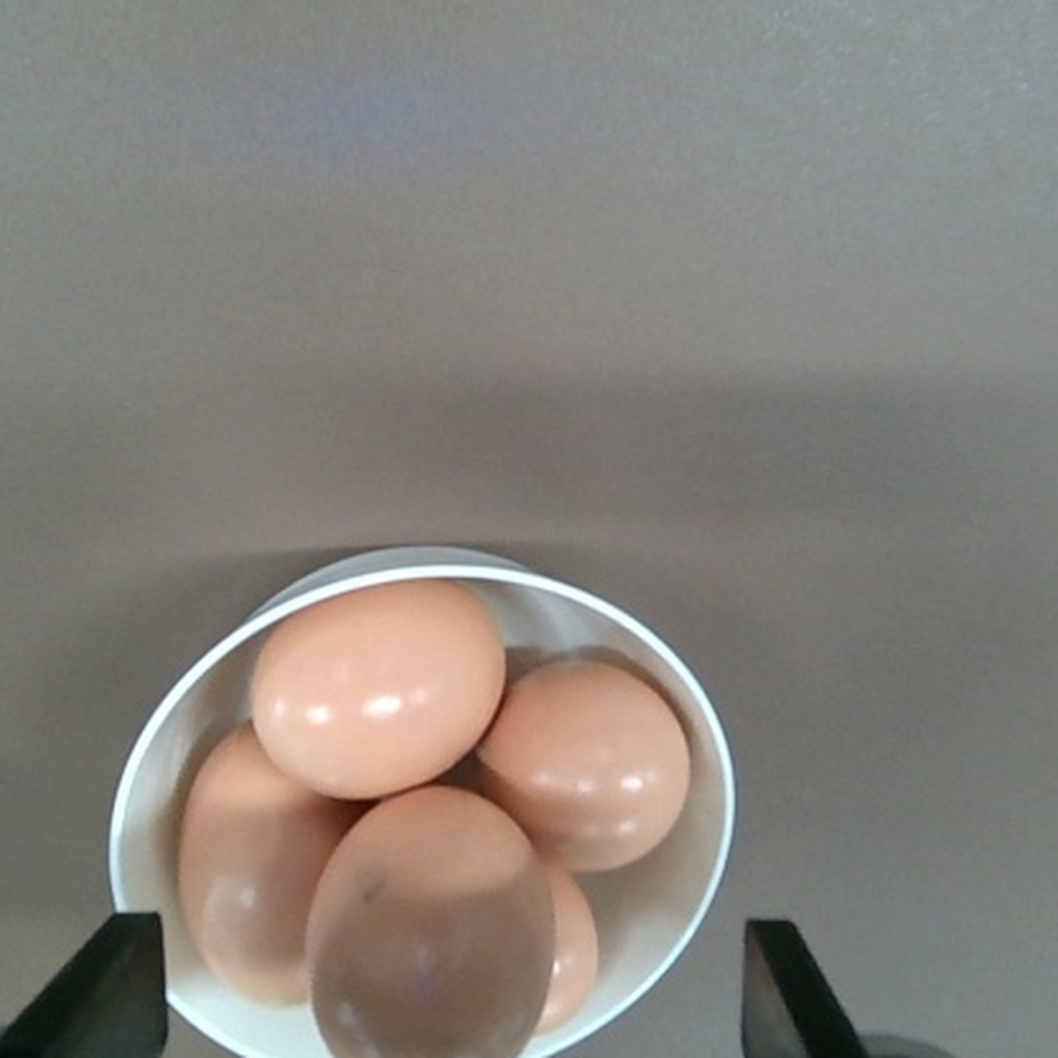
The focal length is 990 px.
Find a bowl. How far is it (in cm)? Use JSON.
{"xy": [649, 906], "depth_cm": 21.0}
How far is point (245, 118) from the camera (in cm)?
17.7
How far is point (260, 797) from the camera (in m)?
0.186
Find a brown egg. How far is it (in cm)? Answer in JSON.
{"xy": [433, 919], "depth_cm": 15.7}
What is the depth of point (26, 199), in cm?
17.5
